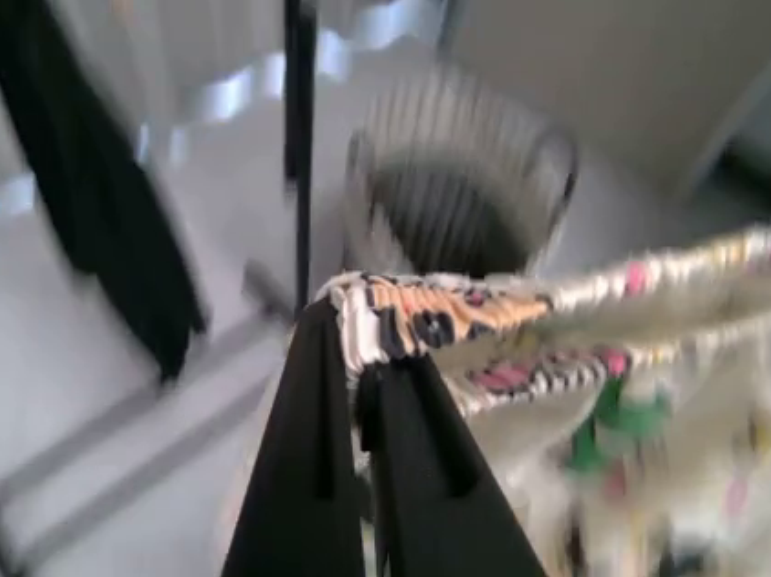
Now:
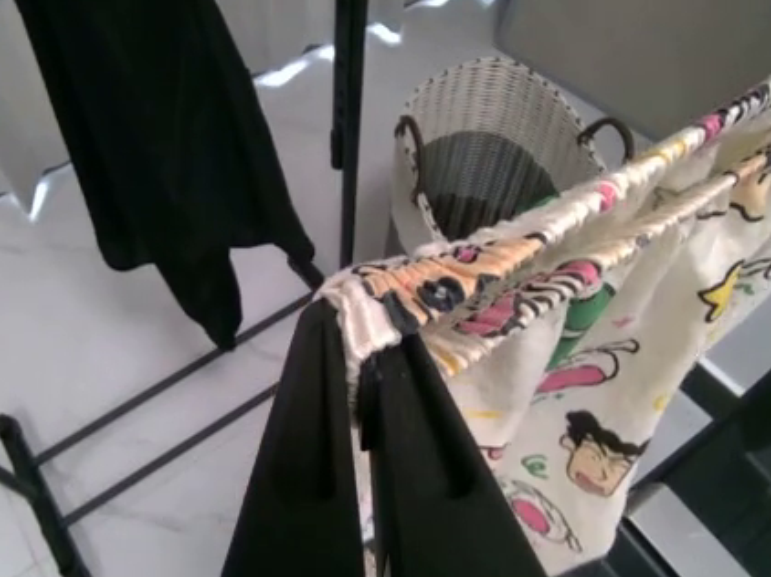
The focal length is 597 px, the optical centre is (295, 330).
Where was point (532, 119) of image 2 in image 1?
[480, 136]
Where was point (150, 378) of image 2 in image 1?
[106, 405]
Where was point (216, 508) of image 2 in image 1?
[179, 537]
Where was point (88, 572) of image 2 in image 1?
out of view
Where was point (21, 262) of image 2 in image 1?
out of view
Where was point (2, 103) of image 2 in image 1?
out of view
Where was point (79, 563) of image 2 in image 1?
out of view
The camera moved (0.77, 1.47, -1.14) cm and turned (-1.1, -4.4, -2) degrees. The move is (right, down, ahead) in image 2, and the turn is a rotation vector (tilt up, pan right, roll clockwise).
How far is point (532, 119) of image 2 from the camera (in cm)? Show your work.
Match in image 1: (480, 136)
Lens distortion: small
Without the rotation = (480, 136) rotated by (1.1, 4.4, 2) degrees = (540, 125)
Parallax in x = 540 − 532 = 8 px, too small to triangulate
Depth ≈ 106.5 cm
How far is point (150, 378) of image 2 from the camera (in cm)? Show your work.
Match in image 1: (106, 405)
Lens distortion: small
Without the rotation = (106, 405) rotated by (1.1, 4.4, 2) degrees = (153, 386)
Parallax in y = 386 − 378 = 8 px, too small to triangulate
Depth ≈ 124.0 cm
